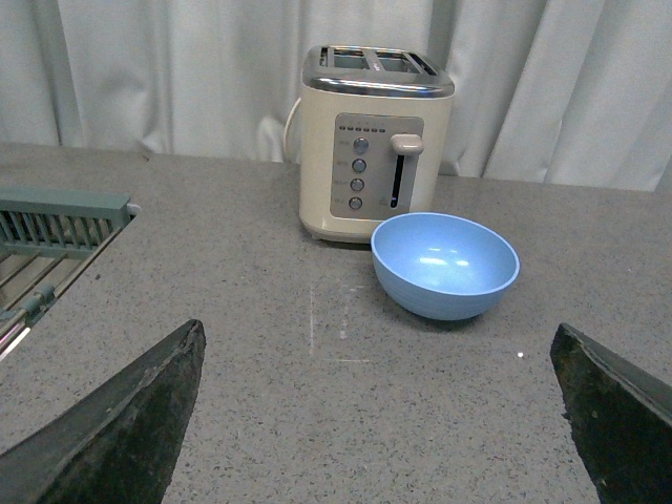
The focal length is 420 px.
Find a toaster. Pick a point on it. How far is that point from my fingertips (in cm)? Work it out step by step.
Where the fingertips would meet: pixel (378, 334), depth ~ 10.2 cm
Toaster: pixel (374, 102), depth ~ 39.2 cm
Ahead = object depth - fingertip depth = 39.2 - 10.2 = 29.0 cm
Right of the fingertips ~ 2.6 cm
Down from the fingertips ~ -16.5 cm
Total distance = sqrt(ahead**2 + right**2 + down**2) = sqrt(29.0**2 + 2.6**2 + (-16.5)**2) = 33.5 cm
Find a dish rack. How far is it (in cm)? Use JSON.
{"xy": [55, 230], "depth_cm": 58.0}
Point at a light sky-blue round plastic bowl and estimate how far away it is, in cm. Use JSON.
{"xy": [444, 267], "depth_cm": 44.7}
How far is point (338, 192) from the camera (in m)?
0.440
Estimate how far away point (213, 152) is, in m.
0.704
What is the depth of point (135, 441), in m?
0.071
